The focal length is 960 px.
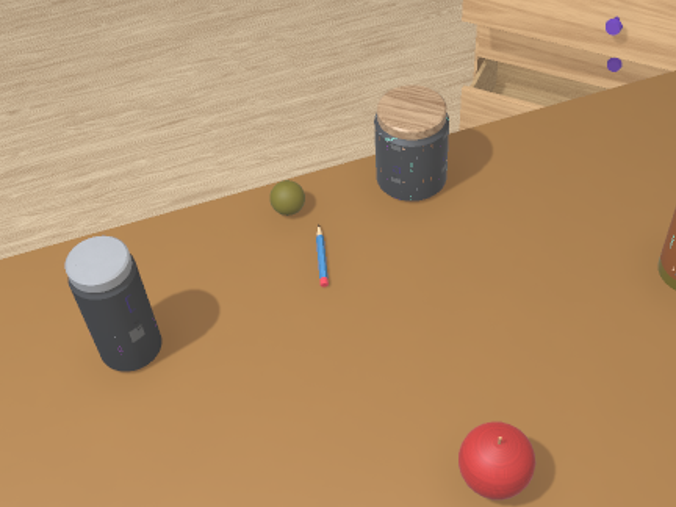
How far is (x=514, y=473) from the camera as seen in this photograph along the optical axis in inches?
32.11

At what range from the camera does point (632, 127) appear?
3.769 ft

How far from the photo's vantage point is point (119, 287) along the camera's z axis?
872mm

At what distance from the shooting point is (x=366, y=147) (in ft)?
8.02

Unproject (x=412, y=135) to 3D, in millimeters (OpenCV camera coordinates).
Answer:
(79, -125, 1009)

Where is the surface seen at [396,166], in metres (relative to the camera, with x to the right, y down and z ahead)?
(0.064, -0.095, 1.047)

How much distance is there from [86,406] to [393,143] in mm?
412

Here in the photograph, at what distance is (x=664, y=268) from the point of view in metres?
0.99

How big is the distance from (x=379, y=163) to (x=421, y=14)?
5.984 ft

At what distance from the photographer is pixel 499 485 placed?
0.82 meters

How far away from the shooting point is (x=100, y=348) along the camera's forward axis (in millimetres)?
938

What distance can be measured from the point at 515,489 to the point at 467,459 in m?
0.05

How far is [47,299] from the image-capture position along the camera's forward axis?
1031 mm
